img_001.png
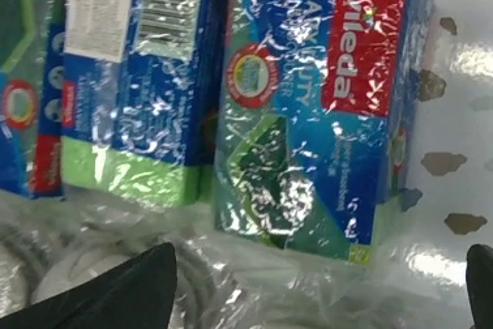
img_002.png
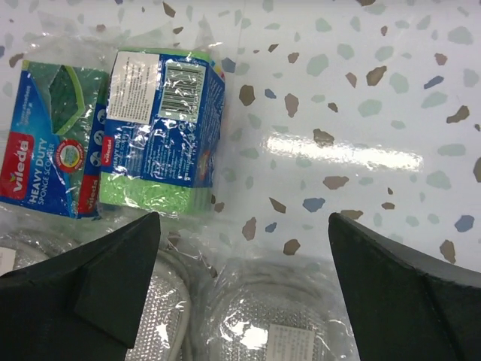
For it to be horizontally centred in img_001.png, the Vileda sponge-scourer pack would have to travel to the left.
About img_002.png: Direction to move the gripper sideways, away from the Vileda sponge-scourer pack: right.
